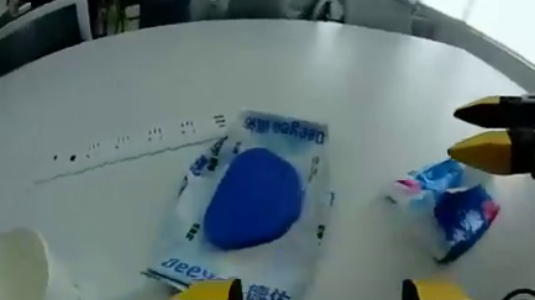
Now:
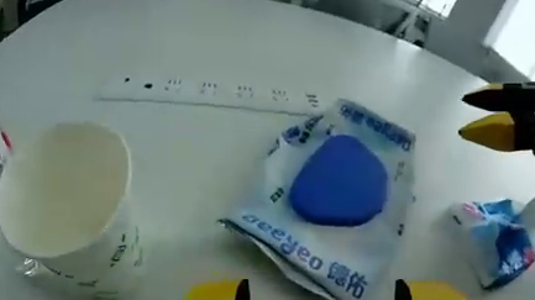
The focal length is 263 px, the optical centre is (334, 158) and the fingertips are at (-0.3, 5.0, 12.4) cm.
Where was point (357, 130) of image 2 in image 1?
[264, 139]
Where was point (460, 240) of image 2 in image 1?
[398, 220]
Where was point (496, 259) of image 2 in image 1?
[441, 231]
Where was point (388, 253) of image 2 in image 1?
[310, 260]
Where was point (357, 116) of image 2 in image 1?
[263, 124]
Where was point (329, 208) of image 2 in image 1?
[243, 230]
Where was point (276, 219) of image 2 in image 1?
[193, 256]
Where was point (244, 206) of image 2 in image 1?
[164, 252]
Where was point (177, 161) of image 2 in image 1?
[107, 223]
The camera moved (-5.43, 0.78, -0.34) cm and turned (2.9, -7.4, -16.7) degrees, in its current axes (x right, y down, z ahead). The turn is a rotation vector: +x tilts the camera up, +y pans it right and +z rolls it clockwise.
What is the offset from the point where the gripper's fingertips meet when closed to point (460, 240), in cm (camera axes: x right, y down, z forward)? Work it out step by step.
In image 1: (398, 220)
Lens distortion: too large to triangulate
Depth ≈ 22.7 cm
Right of the camera ≈ 12.2 cm
Down from the camera ≈ 8.0 cm
From the fingertips = (right, down, depth) − fingertips = (12.2, 8.0, 22.7) − (-0.3, 5.0, 12.4) = (12.5, 3.0, 10.3) cm
Would closing now pinch that exact spot? no
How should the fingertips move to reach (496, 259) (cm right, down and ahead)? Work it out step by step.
In image 1: (441, 231)
Lens distortion: too large to triangulate
Depth ≈ 20.0 cm
Right of the camera ≈ 15.2 cm
Down from the camera ≈ 9.6 cm
From the fingertips = (right, down, depth) − fingertips = (15.2, 9.6, 20.0) − (-0.3, 5.0, 12.4) = (15.5, 4.6, 7.6) cm
Would closing now pinch that exact spot? no
